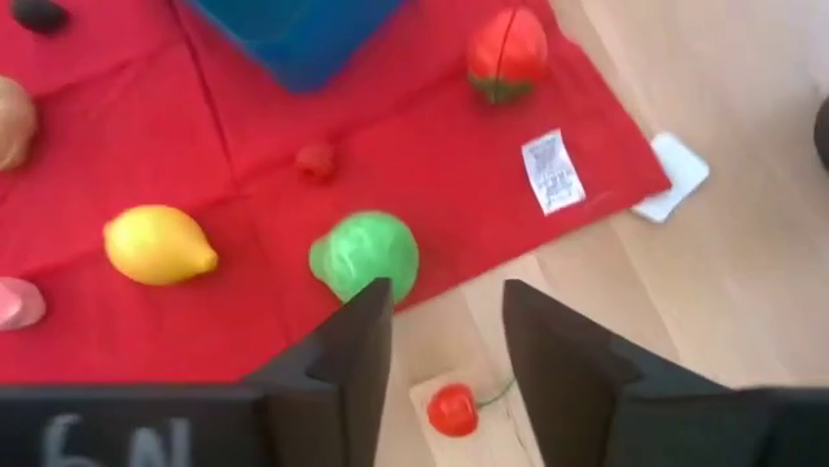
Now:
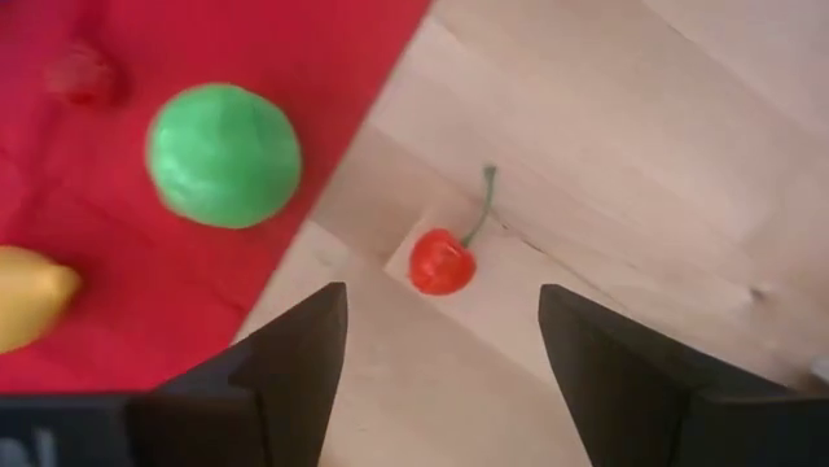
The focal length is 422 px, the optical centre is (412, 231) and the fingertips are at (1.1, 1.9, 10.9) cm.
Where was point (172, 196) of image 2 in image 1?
[331, 265]
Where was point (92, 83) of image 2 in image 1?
[318, 167]
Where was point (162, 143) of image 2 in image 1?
[351, 234]
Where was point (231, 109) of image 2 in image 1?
[397, 239]
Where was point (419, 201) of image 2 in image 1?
[459, 358]
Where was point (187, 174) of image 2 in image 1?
[351, 261]
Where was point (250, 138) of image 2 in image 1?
[397, 260]
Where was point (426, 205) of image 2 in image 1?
[463, 364]
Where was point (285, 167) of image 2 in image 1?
[404, 288]
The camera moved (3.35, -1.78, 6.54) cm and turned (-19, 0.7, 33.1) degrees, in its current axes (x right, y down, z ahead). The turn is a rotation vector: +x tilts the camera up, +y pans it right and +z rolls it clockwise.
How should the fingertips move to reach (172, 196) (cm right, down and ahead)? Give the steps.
Same point in image 1: (331, 265)
Lens distortion: small
Corrected for the turn = (331, 265) rotated by (19, -0.7, -33.1) degrees = (317, 172)
Disparity in x = 317 - 172 = 145 px
Pixels from centre = 317 - 412 = -95 px
Depth = (focal length * move right - pixels from centre * move ahead) / disparity = (422 * 3.35 - (-95) * 6.54) / 145 = (1413.7 - (-621.3)) / 145 = 2035 / 145 = 14.0 cm
Right of the camera = (x - centre x) * depth / focal length = (172 - 412) * 14.0 / 422 = -8.0 cm
Down from the camera = (y - centre y) * depth / focal length = (196 - 231) * 14.0 / 422 = -1.2 cm
From the fingertips = (right, down, depth) - fingertips = (-8.0, -1.2, 14.0) - (1.1, 1.9, 10.9) = (-9.1, -3.1, 3.1) cm
Between the fingers? no
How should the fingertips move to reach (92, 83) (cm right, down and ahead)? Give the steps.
Same point in image 1: (318, 167)
Lens distortion: small
Corrected for the turn = (318, 167) rotated by (19, -0.7, -33.1) degrees = (241, 91)
Disparity in x = 241 - 92 = 149 px
Pixels from centre = 241 - 412 = -171 px
Depth = (focal length * move right - pixels from centre * move ahead) / disparity = (422 * 3.35 - (-171) * 6.54) / 149 = (1413.7 - (-1118.34)) / 149 = 2532.04 / 149 = 17.0 cm
Right of the camera: about -13.1 cm
Down from the camera: about -6.0 cm
From the fingertips = (right, down, depth) - fingertips = (-13.1, -6.0, 17.0) - (1.1, 1.9, 10.9) = (-14.2, -7.9, 6.1) cm
Between the fingers? no
